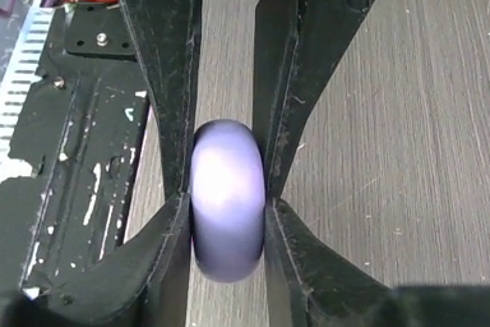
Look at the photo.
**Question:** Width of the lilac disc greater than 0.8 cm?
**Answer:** yep

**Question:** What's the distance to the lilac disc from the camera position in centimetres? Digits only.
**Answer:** 13.5

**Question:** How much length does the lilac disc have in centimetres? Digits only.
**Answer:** 4.6

